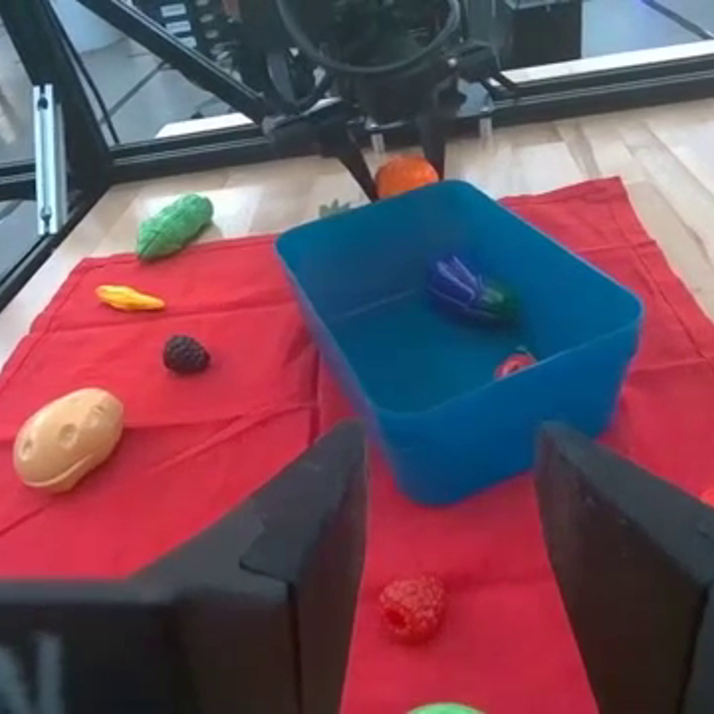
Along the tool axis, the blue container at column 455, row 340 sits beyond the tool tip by 10.8 in.
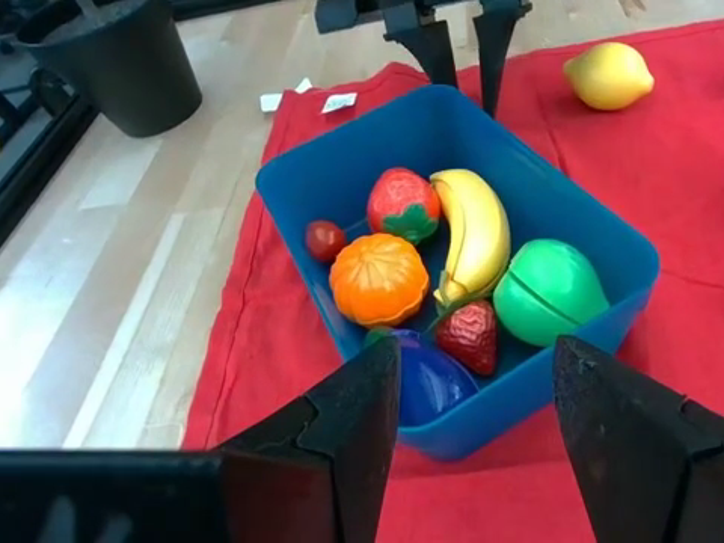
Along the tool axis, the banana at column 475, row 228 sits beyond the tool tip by 6.2 in.
